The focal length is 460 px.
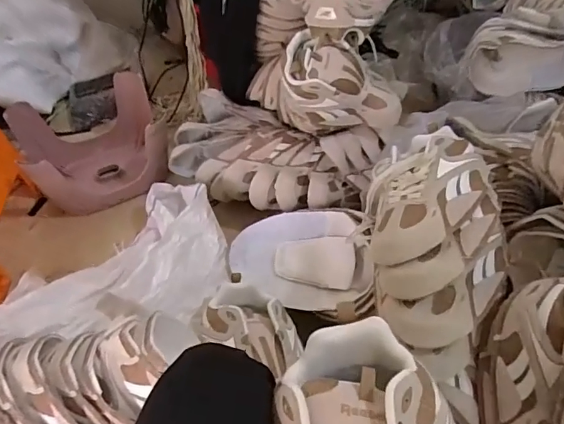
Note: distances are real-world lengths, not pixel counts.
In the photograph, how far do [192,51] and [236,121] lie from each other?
0.854 feet

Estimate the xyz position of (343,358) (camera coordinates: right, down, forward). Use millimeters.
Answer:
(51, 122, 386)

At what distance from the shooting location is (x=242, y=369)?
35.5 cm

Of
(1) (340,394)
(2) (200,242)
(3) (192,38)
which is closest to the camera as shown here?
(1) (340,394)

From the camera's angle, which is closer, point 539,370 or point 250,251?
point 539,370

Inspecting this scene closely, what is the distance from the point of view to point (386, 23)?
1.495m

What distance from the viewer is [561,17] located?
89.7 cm

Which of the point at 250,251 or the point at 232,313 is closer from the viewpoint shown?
the point at 232,313

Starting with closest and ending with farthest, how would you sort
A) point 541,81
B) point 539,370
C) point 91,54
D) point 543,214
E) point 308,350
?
point 308,350 < point 539,370 < point 543,214 < point 541,81 < point 91,54

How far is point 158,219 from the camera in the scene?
2.954ft

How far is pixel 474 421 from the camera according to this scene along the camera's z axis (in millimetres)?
613

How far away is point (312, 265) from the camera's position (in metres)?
0.806

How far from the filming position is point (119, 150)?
1.105 m

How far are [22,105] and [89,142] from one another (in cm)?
18.1

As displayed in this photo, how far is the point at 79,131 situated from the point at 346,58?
27.77 inches

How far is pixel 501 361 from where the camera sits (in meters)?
0.576

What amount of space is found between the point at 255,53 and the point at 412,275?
2.114 ft

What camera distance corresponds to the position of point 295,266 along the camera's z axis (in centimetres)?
81.3

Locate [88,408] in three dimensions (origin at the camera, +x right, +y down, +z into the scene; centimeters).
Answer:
(-21.8, 22.0, 52.1)

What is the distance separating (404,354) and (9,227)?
2.950 ft

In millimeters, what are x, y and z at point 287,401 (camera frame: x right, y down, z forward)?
(4, 133, 326)

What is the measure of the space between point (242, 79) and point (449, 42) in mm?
551

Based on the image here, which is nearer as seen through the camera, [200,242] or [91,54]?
[200,242]
